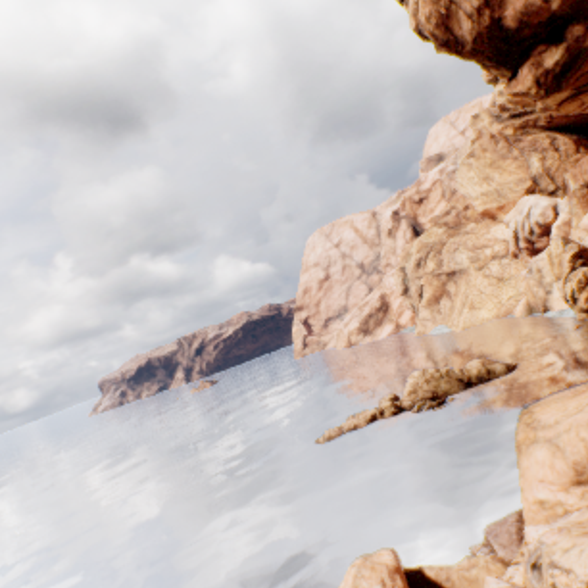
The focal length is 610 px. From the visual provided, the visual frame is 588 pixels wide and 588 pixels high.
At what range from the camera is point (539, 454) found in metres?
10.1

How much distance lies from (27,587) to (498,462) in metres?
31.6

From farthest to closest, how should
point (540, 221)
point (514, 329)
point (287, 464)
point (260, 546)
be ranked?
point (540, 221) → point (514, 329) → point (287, 464) → point (260, 546)

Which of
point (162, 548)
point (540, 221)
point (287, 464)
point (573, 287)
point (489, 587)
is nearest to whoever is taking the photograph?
point (489, 587)

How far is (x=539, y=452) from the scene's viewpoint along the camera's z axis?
33.1ft

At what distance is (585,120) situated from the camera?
7465 centimetres

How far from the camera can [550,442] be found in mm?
9963

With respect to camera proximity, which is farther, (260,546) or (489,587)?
(260,546)

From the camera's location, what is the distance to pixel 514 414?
38484 mm

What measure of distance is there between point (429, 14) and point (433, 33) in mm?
1103

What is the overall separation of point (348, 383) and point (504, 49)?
4701 cm

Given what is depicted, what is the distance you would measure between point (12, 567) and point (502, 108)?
242ft

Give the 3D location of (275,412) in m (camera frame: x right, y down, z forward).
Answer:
(-2.26, 14.51, 74.75)

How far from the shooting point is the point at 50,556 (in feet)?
152

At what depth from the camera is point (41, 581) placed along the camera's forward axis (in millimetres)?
40672

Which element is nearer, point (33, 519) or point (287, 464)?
point (287, 464)

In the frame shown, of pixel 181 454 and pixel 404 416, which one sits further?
pixel 181 454

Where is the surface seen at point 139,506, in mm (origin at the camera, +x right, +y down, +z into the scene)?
(-13174, 18116, 51856)

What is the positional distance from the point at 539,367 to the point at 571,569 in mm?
43136

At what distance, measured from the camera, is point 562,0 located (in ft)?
102

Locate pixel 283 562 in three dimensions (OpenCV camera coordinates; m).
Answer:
(-0.52, 12.80, 29.07)

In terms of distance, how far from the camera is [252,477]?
47237 millimetres

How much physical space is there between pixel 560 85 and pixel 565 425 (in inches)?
1203
